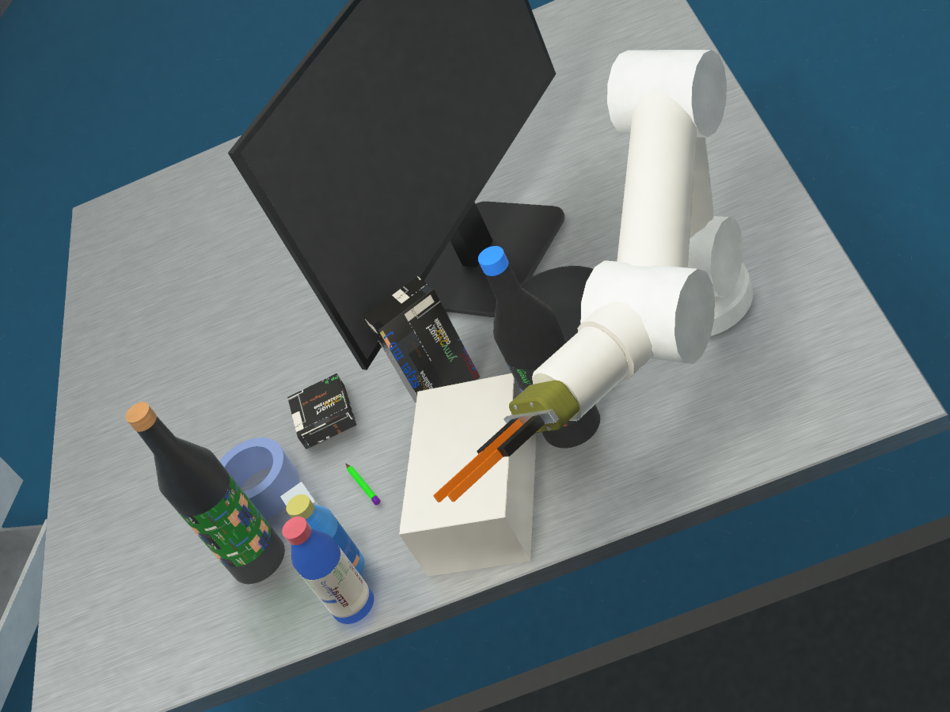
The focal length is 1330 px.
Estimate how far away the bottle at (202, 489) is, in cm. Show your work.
True span ≈ 7.4 cm
Edges: (177, 510), (226, 470)
Span in pixels = √((226 − 177)² + (510 − 470)²) = 63 px
Distance = focal length × true span ÷ span in pixels = 1330 × 7.4 ÷ 63 = 156.2 cm
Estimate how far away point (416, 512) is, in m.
1.540
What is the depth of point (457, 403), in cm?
163.6
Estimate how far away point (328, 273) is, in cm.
163.5
